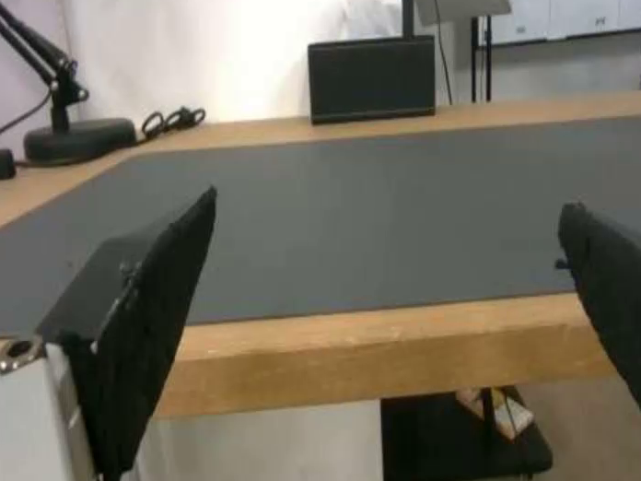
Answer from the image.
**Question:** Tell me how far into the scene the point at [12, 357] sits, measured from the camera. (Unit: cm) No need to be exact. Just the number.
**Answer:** 8

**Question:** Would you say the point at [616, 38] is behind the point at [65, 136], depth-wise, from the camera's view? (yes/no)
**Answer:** yes

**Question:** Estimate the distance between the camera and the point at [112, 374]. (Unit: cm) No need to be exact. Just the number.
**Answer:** 9

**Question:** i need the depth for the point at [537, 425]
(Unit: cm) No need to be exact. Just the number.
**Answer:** 130

